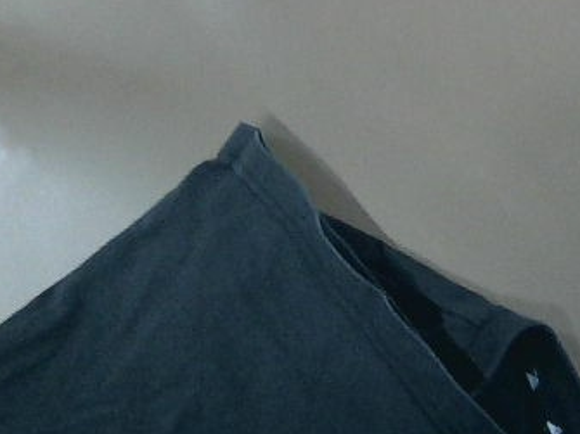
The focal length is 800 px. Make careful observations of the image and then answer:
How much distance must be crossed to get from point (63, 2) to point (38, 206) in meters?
0.143

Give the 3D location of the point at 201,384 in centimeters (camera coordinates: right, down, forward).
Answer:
(-3.9, 7.6, 38.0)

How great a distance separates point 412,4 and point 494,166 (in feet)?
0.355

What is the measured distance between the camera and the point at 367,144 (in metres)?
0.402

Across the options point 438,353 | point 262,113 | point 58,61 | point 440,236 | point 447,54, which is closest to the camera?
point 438,353

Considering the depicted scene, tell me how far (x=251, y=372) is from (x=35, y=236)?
6.45 inches

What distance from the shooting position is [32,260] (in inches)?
18.01

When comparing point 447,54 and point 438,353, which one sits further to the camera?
point 447,54

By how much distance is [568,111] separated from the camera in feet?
1.192

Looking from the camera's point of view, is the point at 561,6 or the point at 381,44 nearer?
the point at 561,6

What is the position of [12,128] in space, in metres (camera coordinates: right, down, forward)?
(-0.165, -0.054, 0.497)

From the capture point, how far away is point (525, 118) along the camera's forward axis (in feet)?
1.219

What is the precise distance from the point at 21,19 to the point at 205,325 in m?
0.265

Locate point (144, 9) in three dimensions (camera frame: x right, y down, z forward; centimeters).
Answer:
(-8.9, -12.8, 49.5)

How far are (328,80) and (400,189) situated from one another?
79 millimetres

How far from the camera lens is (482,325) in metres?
0.344

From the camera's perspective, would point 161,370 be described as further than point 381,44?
No

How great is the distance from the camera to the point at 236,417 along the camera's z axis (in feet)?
1.209

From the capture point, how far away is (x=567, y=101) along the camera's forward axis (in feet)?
1.198

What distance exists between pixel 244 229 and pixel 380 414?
11.1 centimetres

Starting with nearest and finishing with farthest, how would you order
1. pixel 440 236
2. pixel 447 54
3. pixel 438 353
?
1. pixel 438 353
2. pixel 440 236
3. pixel 447 54

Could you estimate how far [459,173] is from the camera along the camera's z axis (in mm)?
376

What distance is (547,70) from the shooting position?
1.228ft
